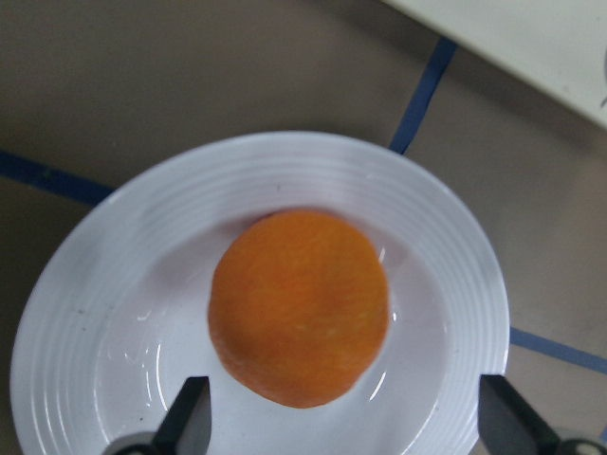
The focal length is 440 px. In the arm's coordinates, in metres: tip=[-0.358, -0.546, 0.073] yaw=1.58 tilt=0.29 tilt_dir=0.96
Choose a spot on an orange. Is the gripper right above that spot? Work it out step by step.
Orange: pixel (298, 305)
Where the gripper would land: (326, 360)
Gap right in the image ~ -0.010 m
Gap up in the image ~ 0.023 m
Image right, in the arm's axes = (cos(yaw), sin(yaw)) = (cos(1.58), sin(1.58)) = (-0.009, 1.000)
Image up, in the arm's axes = (-sin(yaw), cos(yaw)) = (-1.000, -0.009)
Move = gap right * image right + gap up * image up = -0.010 * (-0.009, 1.000) + 0.023 * (-1.000, -0.009) = (-0.023, -0.010) m
New position = tip + move = (-0.358, -0.546) + (-0.023, -0.010) = (-0.381, -0.556) m
Distance to move = sqrt((-0.023)**2 + (-0.010)**2) = 0.025 m
Lined up (within 0.02 m)? 0.025 >= 0.02, so no
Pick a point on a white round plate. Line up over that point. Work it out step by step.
White round plate: pixel (112, 336)
Where the gripper would land: (326, 360)
Gap right in the image ~ -0.086 m
Gap up in the image ~ 0.004 m
Image right, in the arm's axes = (cos(yaw), sin(yaw)) = (cos(1.58), sin(1.58)) = (-0.009, 1.000)
Image up, in the arm's axes = (-sin(yaw), cos(yaw)) = (-1.000, -0.009)
Move = gap right * image right + gap up * image up = -0.086 * (-0.009, 1.000) + 0.004 * (-1.000, -0.009) = (-0.003, -0.086) m
New position = tip + move = (-0.358, -0.546) + (-0.003, -0.086) = (-0.361, -0.632) m
Distance to move = sqrt((-0.003)**2 + (-0.086)**2) = 0.086 m
Lined up before moving (within 0.02 m)? 0.086 >= 0.02, so no
